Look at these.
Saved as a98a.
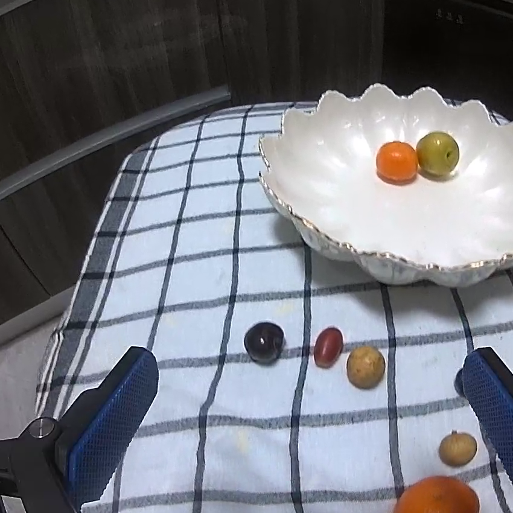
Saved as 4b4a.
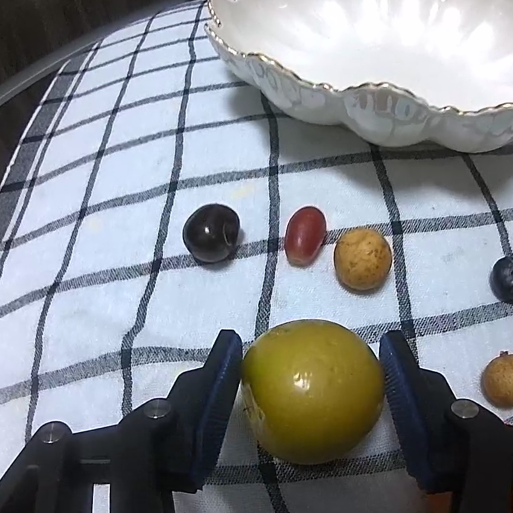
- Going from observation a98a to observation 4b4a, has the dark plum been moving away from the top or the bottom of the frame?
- the bottom
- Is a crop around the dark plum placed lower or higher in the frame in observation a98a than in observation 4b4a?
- lower
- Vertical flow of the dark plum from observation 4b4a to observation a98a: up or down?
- down
